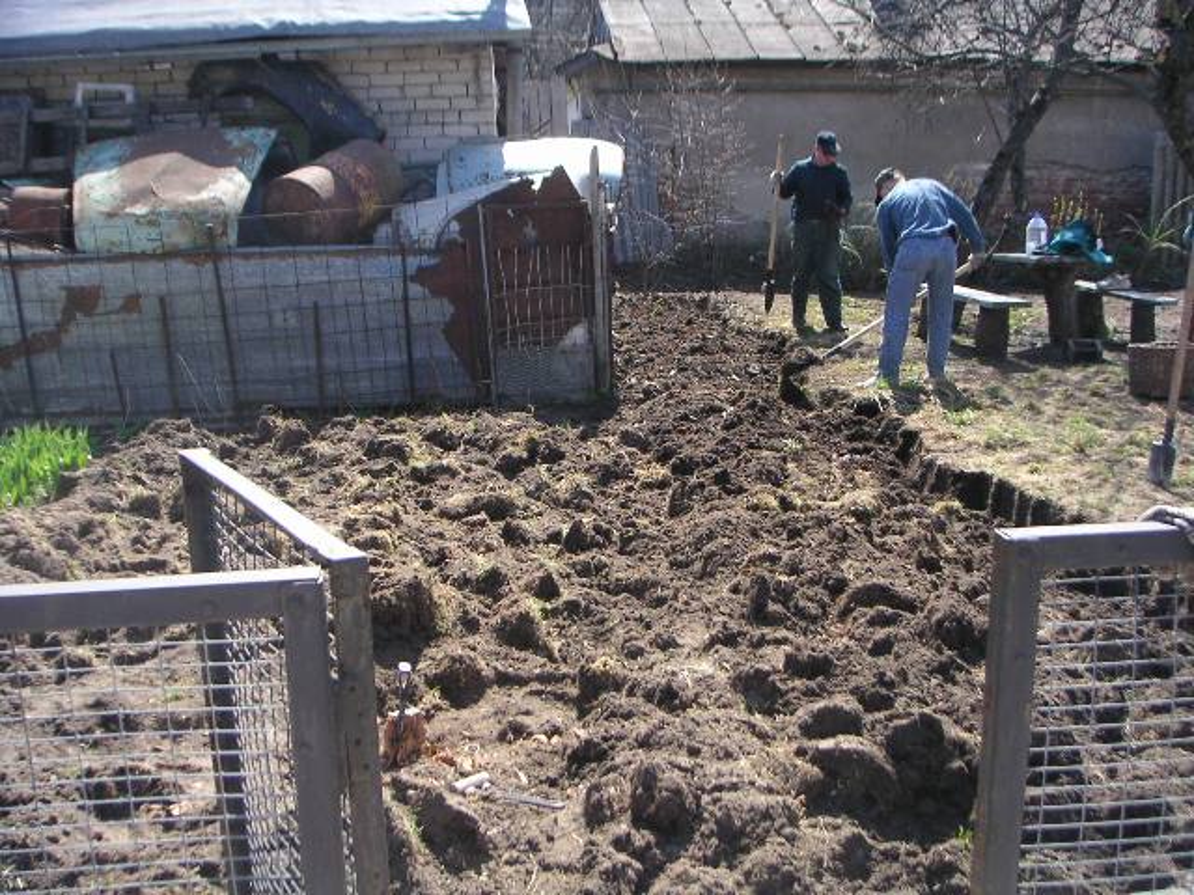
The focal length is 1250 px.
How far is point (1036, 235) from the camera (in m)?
11.102
